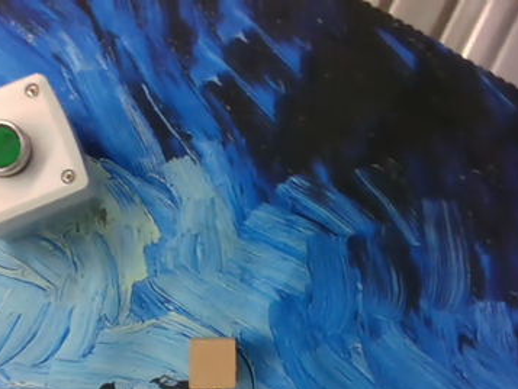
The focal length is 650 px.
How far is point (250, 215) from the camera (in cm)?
42.9
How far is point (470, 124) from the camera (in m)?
0.436
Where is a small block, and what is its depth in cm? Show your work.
Pixel: (212, 353)
Opposite edges: (190, 364), (235, 364)
Apparent size = 235 - 190 = 45 px
Real size ~ 2.7 cm
Depth = focal length * real size / apparent size = 650 * 2.7 / 45 = 39.0 cm
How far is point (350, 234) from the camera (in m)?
0.429
